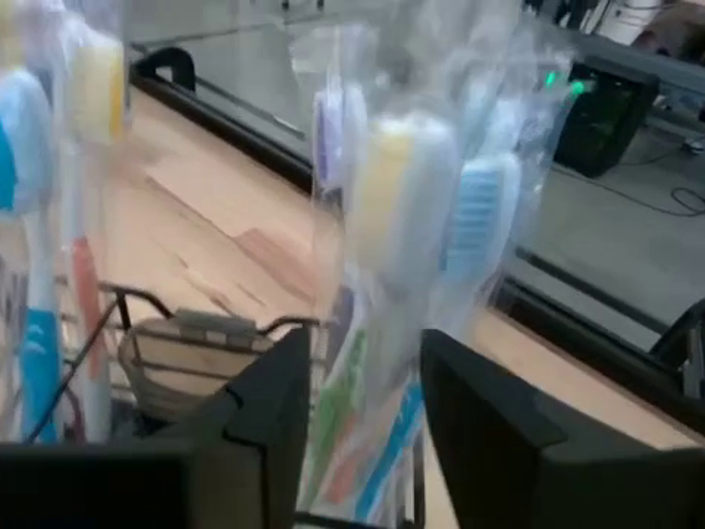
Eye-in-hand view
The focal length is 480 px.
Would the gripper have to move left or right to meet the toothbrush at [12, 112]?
left

